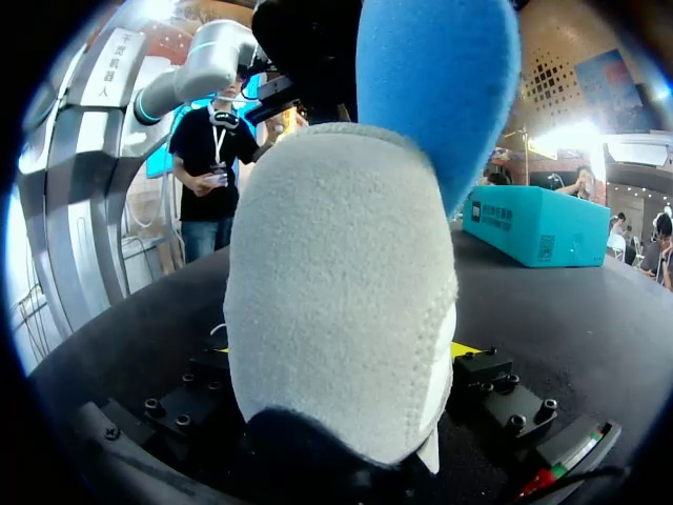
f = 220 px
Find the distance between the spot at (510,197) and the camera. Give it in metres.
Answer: 0.344 metres
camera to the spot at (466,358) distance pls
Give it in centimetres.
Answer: 7.1 centimetres
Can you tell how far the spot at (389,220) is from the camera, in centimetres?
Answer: 4.5 centimetres
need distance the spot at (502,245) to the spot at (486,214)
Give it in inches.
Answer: 4.3 inches
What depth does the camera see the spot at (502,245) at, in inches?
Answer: 15.2 inches
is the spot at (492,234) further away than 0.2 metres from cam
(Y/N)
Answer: Y
